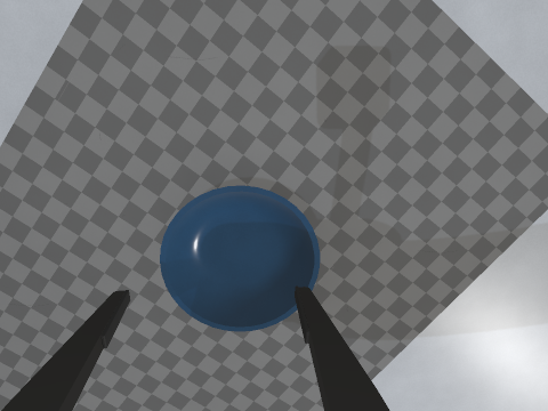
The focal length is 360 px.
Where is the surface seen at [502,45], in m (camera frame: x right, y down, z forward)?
(0.115, -0.081, 0.185)

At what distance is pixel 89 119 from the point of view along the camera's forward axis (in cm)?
17.8

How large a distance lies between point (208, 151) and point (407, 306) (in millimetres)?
153

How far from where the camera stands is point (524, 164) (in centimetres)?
20.3

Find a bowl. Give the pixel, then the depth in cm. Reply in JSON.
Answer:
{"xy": [239, 258], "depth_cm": 20.2}

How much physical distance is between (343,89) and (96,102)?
0.126 m

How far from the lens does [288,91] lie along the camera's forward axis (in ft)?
0.597

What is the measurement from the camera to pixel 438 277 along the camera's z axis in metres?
0.220

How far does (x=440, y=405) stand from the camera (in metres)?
0.251

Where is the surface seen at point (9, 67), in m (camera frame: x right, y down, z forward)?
(-0.131, -0.068, 0.170)

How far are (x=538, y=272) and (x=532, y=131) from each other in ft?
0.288

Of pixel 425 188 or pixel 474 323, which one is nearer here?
pixel 425 188

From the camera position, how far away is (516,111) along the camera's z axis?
19.4cm

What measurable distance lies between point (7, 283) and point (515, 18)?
1.013 ft

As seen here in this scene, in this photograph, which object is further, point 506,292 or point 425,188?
point 506,292

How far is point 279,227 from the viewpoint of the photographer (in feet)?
0.648

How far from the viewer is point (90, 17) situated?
165mm
